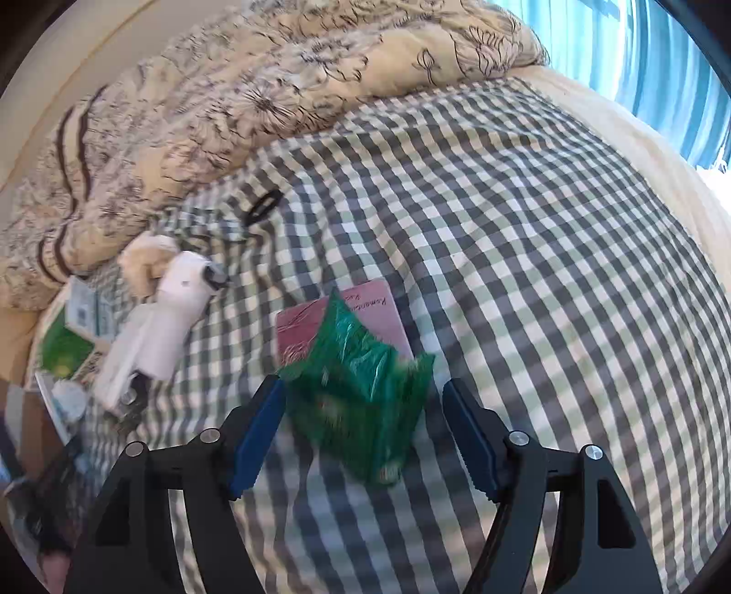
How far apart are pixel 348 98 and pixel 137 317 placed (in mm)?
315

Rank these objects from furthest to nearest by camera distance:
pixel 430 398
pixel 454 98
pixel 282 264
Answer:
pixel 454 98 → pixel 282 264 → pixel 430 398

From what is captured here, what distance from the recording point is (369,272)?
0.560 feet

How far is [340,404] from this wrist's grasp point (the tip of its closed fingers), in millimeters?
23

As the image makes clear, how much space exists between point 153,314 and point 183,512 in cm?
16.0

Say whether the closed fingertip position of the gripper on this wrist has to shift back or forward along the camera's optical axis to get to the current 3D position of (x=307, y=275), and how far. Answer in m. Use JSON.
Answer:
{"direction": "forward", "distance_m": 0.050}

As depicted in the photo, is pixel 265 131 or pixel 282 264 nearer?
pixel 282 264

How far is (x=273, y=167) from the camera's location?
0.222 m

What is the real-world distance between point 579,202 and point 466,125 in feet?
0.393

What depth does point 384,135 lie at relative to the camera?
0.210 metres

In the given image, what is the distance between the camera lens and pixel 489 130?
0.647 feet

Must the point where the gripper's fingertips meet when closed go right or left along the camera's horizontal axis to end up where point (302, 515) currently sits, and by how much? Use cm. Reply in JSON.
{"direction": "left", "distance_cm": 3.2}

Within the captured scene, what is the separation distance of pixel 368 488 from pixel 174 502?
0.463 ft

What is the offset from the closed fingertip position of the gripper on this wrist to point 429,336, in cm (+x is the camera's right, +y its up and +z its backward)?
(3.2, 2.1, -1.4)

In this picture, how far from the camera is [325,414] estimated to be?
0.374ft

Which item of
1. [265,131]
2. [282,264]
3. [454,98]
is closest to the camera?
[282,264]

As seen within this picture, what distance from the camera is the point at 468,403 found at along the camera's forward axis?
0.090 m

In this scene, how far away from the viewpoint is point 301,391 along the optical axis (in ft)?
0.393

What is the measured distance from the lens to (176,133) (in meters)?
0.249

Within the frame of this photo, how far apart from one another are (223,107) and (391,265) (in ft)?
0.960

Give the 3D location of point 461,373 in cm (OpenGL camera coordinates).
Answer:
(4.6, -3.2, -12.7)

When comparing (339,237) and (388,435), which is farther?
(339,237)

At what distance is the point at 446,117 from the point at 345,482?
11.54 inches

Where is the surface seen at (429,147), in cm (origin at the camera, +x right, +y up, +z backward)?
(5.4, 13.5, -20.9)

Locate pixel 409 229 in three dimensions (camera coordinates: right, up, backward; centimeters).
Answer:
(2.8, 5.0, -17.7)

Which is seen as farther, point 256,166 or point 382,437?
point 256,166

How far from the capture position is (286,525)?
0.348 feet
